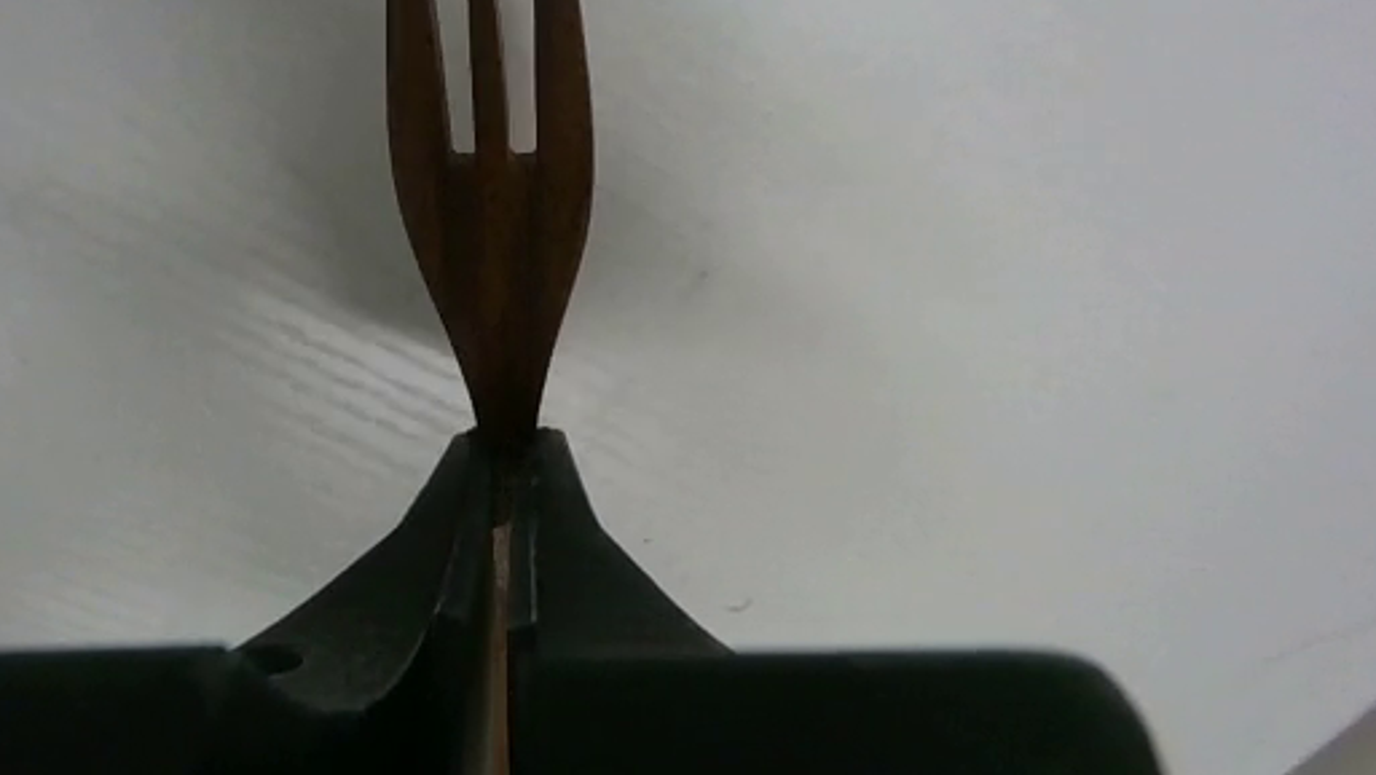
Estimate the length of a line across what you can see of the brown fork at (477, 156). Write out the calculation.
Physical size ~ 2.5 cm
Edges: (392, 160), (590, 153)
Size in the image = sqrt((590 - 392)**2 + (160 - 153)**2) = 198 px
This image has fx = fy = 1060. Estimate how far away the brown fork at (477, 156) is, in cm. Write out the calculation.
Distance from the camera = focal length * physical size / size in the image = 1060 * 2.5 / 198 = 13.4 cm
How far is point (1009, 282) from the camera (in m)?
0.166
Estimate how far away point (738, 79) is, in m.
0.147
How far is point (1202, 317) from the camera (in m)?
0.172
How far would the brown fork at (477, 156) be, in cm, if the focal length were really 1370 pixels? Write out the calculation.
Distance from the camera = focal length * physical size / size in the image = 1370 * 2.5 / 198 = 17.3 cm
